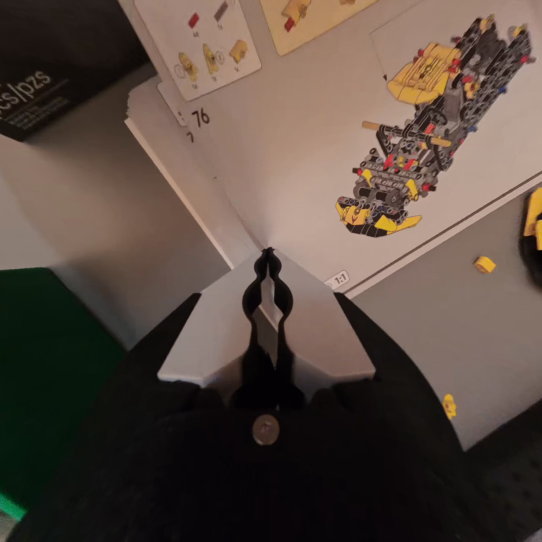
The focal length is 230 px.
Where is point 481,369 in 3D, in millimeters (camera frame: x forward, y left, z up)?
(219, -202, -95)

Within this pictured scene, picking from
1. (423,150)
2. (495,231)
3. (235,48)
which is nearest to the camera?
(235,48)

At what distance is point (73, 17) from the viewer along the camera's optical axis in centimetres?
9.9

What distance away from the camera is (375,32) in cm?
14.5

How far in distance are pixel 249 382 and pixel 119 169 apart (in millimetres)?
183

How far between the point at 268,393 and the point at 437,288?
17.1 centimetres

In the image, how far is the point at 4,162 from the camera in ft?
0.46

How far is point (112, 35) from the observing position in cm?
11.5

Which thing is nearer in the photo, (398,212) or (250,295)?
(250,295)

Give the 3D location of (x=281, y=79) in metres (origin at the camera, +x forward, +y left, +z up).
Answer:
(0.149, -0.007, 0.126)

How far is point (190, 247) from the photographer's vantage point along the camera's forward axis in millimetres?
165

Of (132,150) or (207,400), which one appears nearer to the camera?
(207,400)

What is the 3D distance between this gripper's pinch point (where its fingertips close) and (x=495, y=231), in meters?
0.20

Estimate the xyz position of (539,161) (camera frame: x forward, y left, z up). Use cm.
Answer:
(16.9, -19.9, 8.1)

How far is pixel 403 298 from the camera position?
0.638ft

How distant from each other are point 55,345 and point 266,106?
18.9cm

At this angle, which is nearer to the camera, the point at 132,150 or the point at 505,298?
the point at 132,150

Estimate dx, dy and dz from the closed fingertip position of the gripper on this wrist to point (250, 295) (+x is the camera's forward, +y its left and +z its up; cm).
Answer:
(-5.6, 0.9, -2.5)

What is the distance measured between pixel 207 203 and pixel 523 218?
0.866ft

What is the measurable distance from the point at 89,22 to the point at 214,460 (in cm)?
17.8

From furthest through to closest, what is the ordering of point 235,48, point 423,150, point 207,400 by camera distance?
point 423,150
point 235,48
point 207,400

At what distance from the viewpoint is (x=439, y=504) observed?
40mm

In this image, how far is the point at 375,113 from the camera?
15.8cm

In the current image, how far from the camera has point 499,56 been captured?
150 mm

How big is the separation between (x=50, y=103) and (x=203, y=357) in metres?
0.17

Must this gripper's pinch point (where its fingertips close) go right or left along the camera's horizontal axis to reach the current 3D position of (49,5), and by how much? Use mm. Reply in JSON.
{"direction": "left", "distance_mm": 89}

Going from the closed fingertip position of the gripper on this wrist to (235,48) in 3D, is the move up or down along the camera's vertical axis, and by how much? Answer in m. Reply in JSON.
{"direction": "up", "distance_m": 0.122}
